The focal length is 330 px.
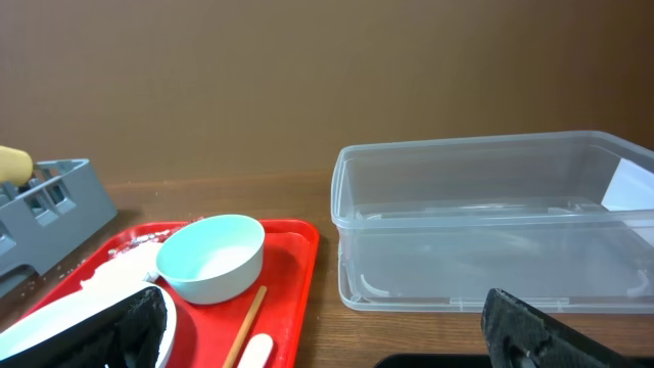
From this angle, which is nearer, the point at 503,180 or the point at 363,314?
the point at 363,314

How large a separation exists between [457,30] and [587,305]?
1.299 feet

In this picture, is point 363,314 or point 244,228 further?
point 244,228

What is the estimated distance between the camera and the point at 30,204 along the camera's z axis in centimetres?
42.4

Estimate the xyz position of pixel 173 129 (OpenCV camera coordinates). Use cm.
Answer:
(-28.6, -10.2, 62.6)

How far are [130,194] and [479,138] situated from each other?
608mm

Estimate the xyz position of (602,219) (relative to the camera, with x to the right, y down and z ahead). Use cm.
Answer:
(21.1, 2.8, 24.9)

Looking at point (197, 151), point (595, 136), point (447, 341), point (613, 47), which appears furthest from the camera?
point (197, 151)

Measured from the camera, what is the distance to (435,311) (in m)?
0.312

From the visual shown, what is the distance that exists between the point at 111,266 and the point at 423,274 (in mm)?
351

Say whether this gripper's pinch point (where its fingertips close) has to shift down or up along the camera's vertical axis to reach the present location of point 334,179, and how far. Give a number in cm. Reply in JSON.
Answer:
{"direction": "up", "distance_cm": 3.9}

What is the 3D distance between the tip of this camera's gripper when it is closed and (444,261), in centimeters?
23.3

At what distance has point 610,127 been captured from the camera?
53.4cm

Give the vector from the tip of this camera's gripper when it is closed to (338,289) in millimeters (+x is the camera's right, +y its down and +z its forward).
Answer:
(16, 78, 255)

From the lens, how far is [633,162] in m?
0.334

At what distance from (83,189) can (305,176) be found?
349 millimetres

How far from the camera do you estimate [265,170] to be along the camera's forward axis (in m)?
0.645

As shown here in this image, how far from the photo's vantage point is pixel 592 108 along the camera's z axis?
1.718 feet

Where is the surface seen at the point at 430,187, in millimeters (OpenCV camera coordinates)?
(143, 6, 445)

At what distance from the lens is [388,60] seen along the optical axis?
1.728 ft

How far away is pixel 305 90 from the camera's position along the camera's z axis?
56.5 centimetres

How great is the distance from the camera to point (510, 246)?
279mm

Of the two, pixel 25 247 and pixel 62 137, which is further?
pixel 62 137

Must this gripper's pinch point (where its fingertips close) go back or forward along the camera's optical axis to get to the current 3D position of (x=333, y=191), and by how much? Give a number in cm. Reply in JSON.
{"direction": "forward", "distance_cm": 23.3}

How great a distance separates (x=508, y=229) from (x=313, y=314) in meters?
0.193

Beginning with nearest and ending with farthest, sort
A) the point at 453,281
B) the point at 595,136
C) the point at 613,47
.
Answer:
the point at 453,281 → the point at 595,136 → the point at 613,47

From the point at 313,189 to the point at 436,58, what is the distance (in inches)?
11.32
